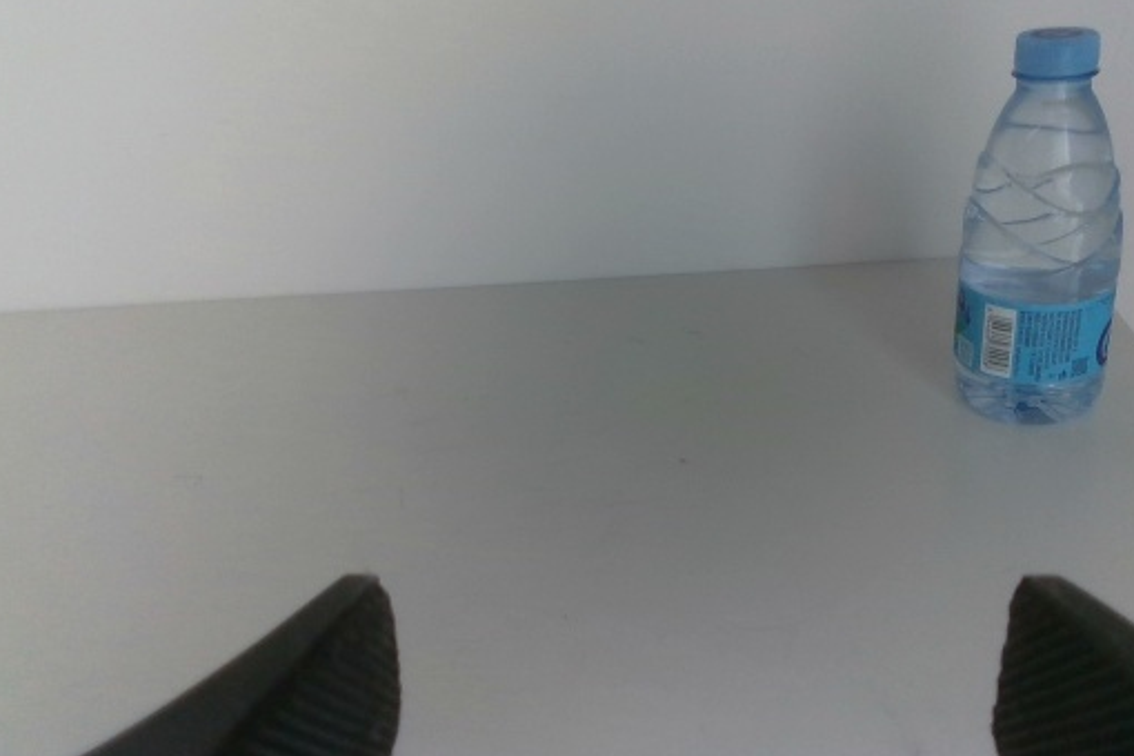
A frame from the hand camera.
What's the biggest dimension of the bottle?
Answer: I'd guess 0.16 meters.
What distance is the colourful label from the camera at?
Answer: 0.42 meters from the camera.
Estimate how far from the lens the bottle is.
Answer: 0.41 meters.
